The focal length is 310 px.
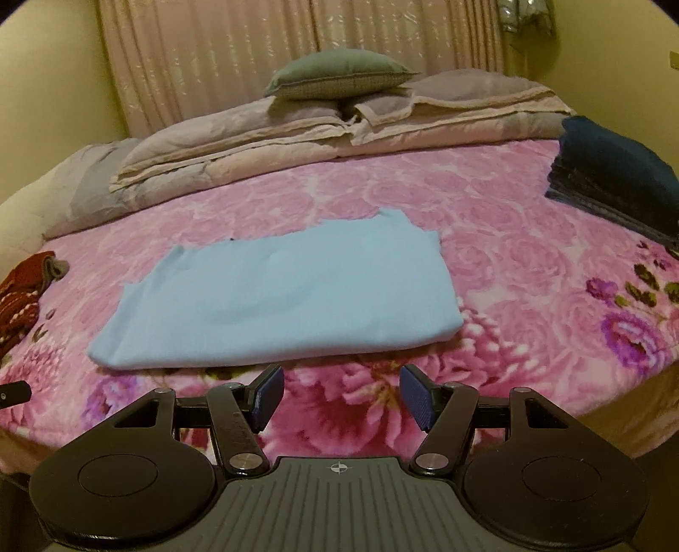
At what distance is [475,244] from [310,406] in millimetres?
317

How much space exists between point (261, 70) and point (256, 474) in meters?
2.03

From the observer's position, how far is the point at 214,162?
0.77 meters

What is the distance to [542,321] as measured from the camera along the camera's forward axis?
0.984 ft

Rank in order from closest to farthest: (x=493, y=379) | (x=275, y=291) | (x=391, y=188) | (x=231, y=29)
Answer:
(x=493, y=379)
(x=275, y=291)
(x=391, y=188)
(x=231, y=29)

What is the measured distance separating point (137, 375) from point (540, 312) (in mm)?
481

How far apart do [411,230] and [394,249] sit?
0.05 m

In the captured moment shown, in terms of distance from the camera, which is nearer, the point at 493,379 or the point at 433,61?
the point at 493,379

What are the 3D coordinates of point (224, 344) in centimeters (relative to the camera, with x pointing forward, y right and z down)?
(32.2, -11.7, 5.1)

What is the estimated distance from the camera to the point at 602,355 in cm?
24.6

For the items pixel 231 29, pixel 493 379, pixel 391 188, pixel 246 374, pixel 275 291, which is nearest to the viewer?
pixel 493 379

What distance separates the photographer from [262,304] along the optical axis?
37.0 centimetres

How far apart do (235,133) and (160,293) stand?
1.766 ft

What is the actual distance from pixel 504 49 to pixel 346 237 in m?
2.04

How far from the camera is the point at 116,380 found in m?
0.33

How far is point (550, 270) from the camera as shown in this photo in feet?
1.17

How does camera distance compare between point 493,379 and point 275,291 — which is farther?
point 275,291

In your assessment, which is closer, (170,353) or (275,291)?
(170,353)

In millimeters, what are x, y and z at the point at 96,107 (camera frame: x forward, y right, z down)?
(1329, -1512, -1194)

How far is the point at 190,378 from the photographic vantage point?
0.32 metres

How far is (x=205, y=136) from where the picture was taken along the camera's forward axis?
0.75 meters

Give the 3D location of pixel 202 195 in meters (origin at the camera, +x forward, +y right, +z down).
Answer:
(0.777, -0.355, -0.269)

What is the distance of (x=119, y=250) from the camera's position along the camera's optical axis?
639 millimetres
